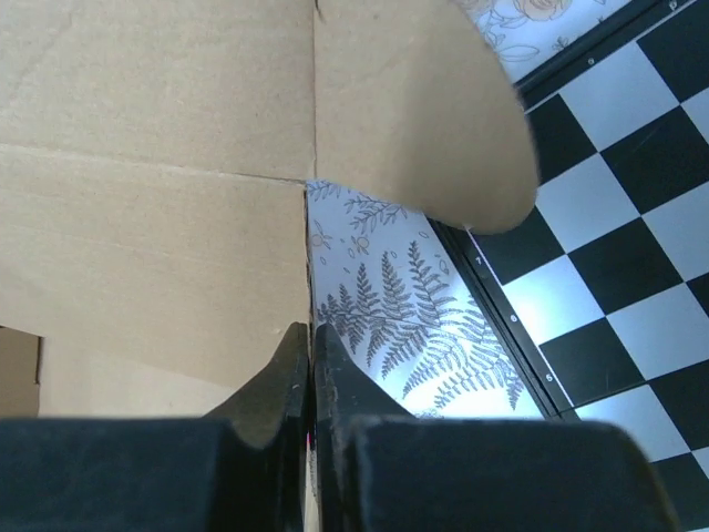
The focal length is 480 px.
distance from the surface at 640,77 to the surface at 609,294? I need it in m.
0.100 meters
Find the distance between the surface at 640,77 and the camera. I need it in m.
0.226 meters
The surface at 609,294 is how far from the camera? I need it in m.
0.241 meters
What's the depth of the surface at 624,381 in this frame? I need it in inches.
9.6 inches
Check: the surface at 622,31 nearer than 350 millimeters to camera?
yes
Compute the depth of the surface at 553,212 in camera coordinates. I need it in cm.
24.7 centimeters
